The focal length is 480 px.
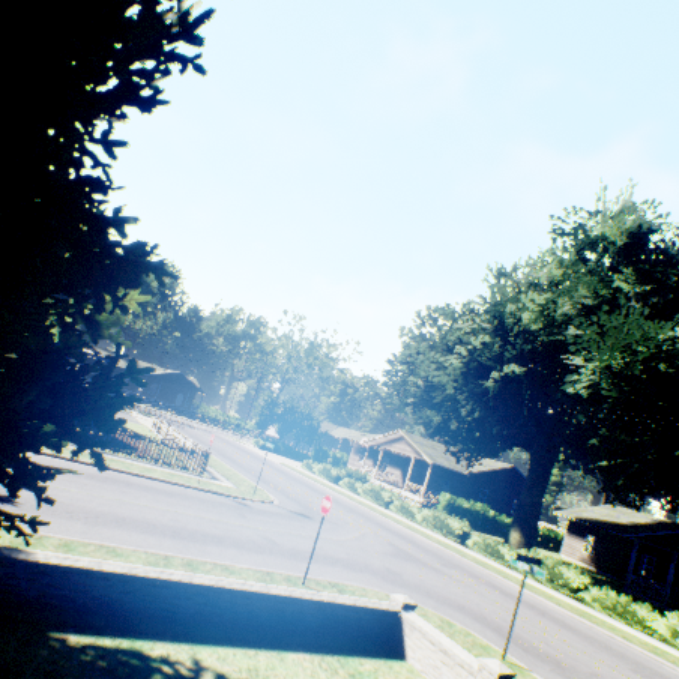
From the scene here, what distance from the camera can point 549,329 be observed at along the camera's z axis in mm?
30378

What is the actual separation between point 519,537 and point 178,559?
27.0 meters

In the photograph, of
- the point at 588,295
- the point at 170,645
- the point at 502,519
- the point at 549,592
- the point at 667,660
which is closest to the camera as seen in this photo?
the point at 170,645

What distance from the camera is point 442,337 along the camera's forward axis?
3195 cm

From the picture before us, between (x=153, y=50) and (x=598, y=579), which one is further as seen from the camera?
(x=598, y=579)

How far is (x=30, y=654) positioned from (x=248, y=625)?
12.2 feet

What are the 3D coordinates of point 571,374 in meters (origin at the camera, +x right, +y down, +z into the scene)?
(12.09, 2.08, 26.49)

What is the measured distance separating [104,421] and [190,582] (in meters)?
4.13

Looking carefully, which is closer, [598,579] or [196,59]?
[196,59]

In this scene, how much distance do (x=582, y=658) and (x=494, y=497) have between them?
3671cm

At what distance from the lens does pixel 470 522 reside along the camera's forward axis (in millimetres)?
41730

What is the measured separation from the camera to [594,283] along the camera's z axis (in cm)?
3014

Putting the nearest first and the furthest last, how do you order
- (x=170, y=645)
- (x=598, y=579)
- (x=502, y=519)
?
(x=170, y=645), (x=598, y=579), (x=502, y=519)

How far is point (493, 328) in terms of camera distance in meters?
29.7

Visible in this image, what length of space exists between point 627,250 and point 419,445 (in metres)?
25.2

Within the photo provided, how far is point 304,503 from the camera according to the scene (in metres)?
25.2

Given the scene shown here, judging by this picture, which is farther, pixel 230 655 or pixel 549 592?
pixel 549 592

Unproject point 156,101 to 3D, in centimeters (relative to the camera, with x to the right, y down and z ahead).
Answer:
(-273, -347, 722)

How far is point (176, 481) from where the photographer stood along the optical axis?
19.3 meters

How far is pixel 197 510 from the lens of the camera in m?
16.0

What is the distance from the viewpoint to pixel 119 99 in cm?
696

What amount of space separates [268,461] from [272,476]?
34.0 feet

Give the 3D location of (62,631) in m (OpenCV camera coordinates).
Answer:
(-4.00, 4.23, 6.25)
